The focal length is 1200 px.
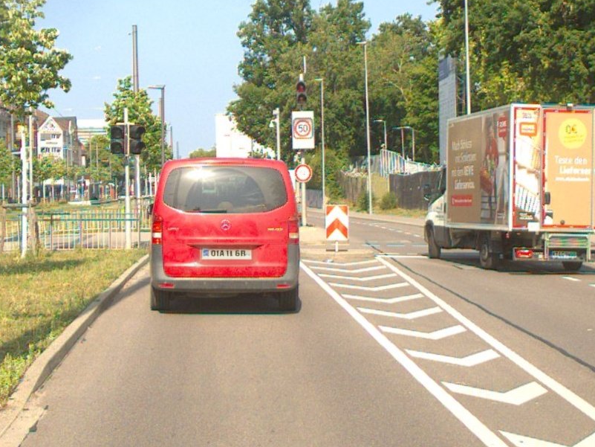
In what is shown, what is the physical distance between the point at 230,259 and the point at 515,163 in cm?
953

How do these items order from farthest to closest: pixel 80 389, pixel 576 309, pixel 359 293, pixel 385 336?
pixel 359 293
pixel 576 309
pixel 385 336
pixel 80 389

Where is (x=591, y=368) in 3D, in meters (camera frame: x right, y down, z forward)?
(2.48, 1.17, 10.32)

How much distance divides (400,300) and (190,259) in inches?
136

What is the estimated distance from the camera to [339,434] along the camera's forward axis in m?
7.56

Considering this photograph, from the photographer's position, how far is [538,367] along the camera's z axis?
1041 cm

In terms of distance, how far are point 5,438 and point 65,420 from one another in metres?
0.66

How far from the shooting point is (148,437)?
7446 millimetres

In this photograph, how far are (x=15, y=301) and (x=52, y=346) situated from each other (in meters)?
4.72

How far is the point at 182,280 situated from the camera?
46.1 feet

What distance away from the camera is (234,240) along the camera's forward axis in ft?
46.4

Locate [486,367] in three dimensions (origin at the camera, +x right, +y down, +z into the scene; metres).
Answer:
(1.60, 1.16, 10.36)

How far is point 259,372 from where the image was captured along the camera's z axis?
33.4 ft

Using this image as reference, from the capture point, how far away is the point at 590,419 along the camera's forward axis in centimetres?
813

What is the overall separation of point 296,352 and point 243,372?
4.24ft

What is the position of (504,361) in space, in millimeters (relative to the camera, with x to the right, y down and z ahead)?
(1807, 1149, 10657)

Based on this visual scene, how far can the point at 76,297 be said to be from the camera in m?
15.6

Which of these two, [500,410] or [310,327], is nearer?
[500,410]

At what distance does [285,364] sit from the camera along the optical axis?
34.3 feet

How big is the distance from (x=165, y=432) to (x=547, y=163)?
15956mm

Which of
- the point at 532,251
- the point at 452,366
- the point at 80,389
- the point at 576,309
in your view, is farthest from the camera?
the point at 532,251

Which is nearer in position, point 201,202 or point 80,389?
point 80,389
